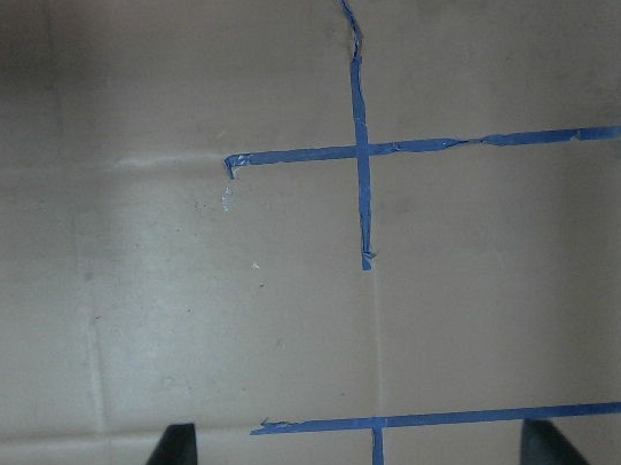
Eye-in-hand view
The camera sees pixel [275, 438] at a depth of 47.7 cm.
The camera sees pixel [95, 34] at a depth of 44.6 cm.
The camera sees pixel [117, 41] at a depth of 44.6 cm.
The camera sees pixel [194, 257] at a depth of 46.2 cm.
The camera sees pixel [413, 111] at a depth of 44.5 cm.
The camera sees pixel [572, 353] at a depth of 46.1 cm.
